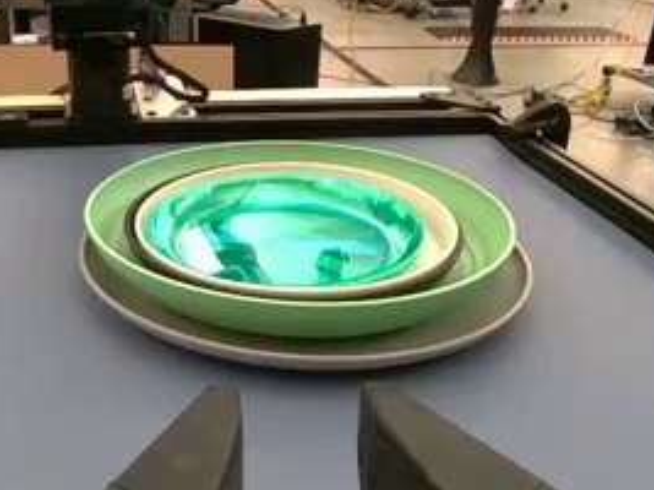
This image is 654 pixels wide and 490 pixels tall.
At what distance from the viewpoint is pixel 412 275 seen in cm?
40.0

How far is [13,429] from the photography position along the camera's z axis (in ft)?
1.041

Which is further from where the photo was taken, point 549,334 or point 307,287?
point 549,334

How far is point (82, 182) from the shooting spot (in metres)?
0.601

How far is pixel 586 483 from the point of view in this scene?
0.328 meters

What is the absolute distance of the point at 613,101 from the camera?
404.0cm

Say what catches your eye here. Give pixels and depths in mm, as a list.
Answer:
- wide grey plate [309,346]: 384 mm
- smaller pale-rimmed plate [432,253]: 428 mm

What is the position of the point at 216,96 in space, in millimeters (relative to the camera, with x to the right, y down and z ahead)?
(-114, -149, 809)

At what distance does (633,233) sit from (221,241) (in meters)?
0.292

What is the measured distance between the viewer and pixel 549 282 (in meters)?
0.497

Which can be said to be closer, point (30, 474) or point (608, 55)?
point (30, 474)

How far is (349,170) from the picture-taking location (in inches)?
21.04

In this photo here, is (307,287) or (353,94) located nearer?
(307,287)

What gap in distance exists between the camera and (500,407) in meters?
0.371

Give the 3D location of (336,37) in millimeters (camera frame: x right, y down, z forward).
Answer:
(38, -1254, 5020)

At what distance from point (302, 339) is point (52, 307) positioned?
145 mm

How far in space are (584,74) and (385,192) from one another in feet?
13.946

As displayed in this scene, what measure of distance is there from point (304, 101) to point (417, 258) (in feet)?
1.365
